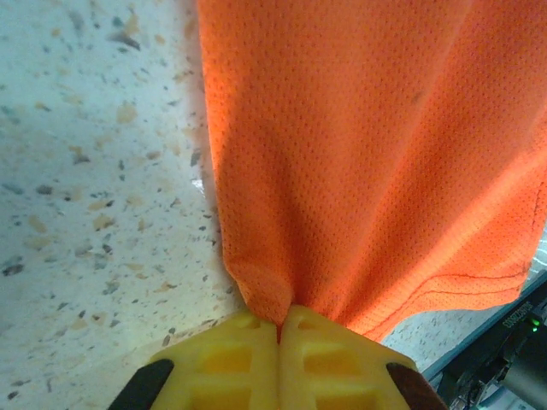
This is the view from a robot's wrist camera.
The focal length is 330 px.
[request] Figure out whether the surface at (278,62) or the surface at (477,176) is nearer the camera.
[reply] the surface at (278,62)
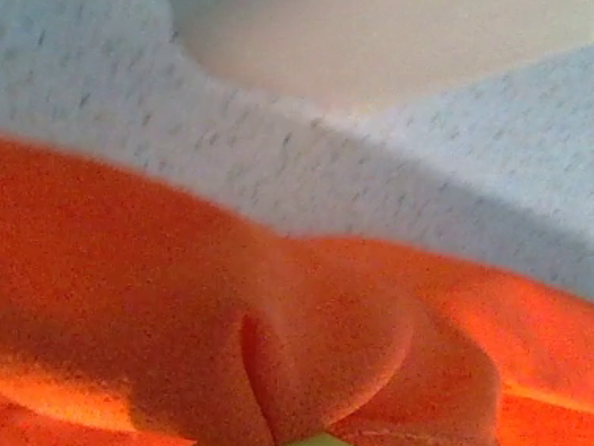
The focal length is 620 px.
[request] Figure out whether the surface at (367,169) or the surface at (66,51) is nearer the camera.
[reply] the surface at (66,51)
